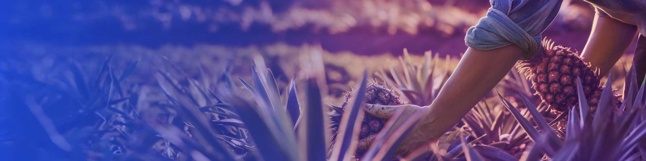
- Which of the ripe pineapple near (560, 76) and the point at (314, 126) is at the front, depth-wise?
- The point at (314, 126).
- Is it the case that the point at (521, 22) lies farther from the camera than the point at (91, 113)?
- No.
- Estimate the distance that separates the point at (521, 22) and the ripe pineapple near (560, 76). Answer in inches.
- Roughly 9.0in.
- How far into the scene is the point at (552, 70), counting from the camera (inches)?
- Roughly 31.5in.
